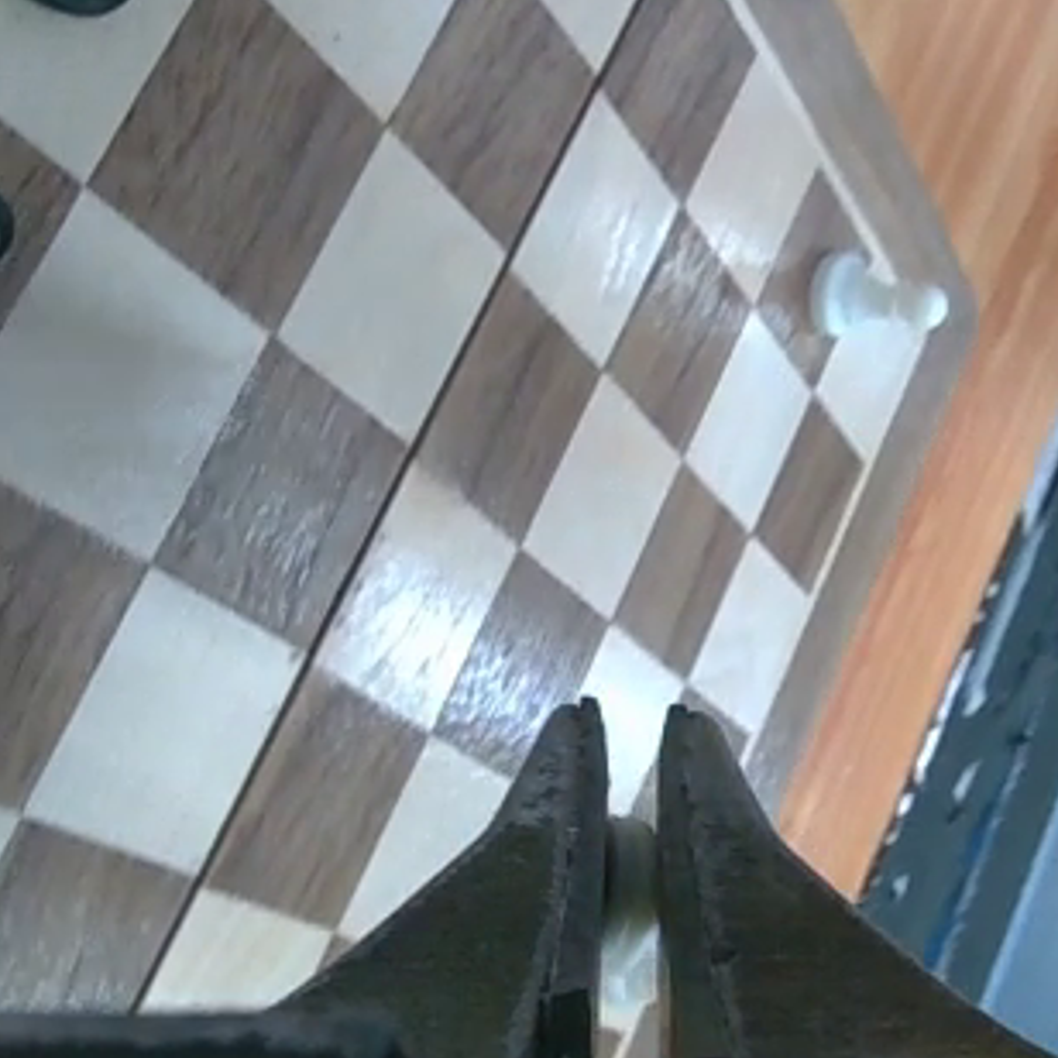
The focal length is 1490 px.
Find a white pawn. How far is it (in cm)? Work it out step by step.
Location: (860, 297)
Opposite edges: (812, 295), (942, 295)
Span in pixels = 942 − 812 = 130 px
True span ≈ 2.4 cm
Distance = focal length × true span ÷ span in pixels = 1490 × 2.4 ÷ 130 = 27.5 cm
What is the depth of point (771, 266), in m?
0.26
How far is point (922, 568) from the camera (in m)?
0.41
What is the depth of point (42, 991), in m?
0.17
